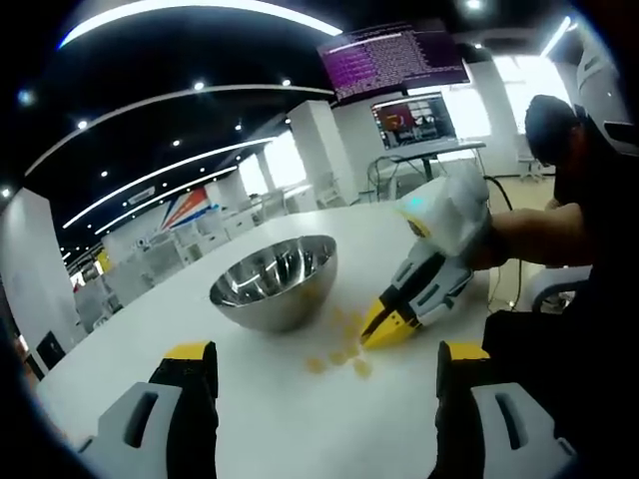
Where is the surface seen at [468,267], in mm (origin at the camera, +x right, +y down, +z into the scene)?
(128, 21, 161)

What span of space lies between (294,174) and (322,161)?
1146mm

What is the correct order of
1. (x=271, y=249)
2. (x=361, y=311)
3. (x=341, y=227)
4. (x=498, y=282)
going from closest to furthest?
1. (x=361, y=311)
2. (x=271, y=249)
3. (x=341, y=227)
4. (x=498, y=282)

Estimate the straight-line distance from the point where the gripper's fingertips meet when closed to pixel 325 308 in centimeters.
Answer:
19.1

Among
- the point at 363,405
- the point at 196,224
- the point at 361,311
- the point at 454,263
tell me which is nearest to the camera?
the point at 363,405

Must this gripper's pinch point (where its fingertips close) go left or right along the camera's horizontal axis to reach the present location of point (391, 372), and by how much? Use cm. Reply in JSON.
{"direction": "right", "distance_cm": 6.5}

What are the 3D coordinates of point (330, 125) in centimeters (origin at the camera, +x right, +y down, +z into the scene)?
(7.2, -262.6, 415.7)

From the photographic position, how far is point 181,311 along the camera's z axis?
17.46 inches

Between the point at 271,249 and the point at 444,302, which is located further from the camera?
the point at 271,249

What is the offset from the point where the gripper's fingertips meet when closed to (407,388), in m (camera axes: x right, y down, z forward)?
(0.075, 0.080, 0.025)

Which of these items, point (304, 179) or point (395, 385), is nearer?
point (395, 385)

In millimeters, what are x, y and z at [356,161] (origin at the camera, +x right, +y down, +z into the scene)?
(683, -1946, 4667)

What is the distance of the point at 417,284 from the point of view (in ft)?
0.723

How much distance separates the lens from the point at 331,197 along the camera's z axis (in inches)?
154.85

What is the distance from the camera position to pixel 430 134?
757 mm

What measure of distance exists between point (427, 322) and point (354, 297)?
0.150m

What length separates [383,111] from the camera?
769 mm

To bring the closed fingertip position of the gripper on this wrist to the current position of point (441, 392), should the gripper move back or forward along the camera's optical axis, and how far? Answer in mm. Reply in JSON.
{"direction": "back", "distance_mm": 59}

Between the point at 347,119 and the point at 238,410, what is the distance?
5.231 meters

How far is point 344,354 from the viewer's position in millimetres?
215

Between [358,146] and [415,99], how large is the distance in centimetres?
411.9

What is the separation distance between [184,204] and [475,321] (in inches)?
281.84

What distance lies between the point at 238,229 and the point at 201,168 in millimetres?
4162

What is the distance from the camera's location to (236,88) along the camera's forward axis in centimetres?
227.4

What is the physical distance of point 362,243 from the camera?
19.64 inches

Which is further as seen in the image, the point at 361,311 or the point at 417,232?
the point at 361,311

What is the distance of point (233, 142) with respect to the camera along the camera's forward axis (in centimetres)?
455.6
